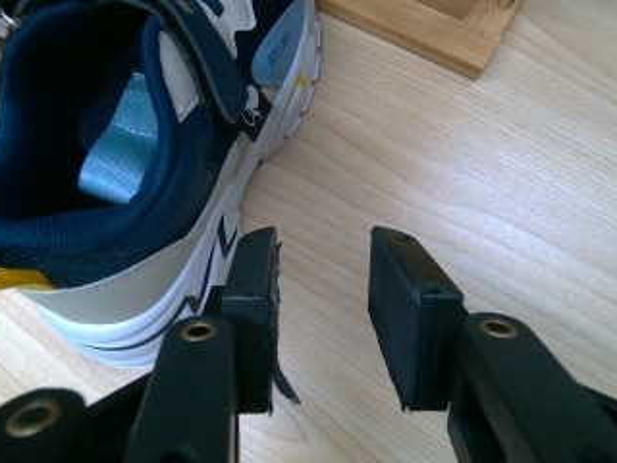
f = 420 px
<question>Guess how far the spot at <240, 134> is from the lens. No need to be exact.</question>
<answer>In camera coordinates, the spot at <240, 134> has a depth of 16 cm.</answer>
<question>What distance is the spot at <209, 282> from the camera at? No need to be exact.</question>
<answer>In camera coordinates, the spot at <209, 282> has a depth of 18 cm.</answer>
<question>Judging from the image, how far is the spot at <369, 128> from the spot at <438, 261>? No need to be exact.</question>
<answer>From the spot at <369, 128> to the spot at <438, 261> it is 7 cm.</answer>
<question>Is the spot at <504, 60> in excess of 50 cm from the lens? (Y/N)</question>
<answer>N</answer>
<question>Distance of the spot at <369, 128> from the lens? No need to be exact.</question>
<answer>From the viewpoint of this photo, the spot at <369, 128> is 21 cm away.</answer>
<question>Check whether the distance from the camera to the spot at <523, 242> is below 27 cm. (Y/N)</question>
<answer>Y</answer>
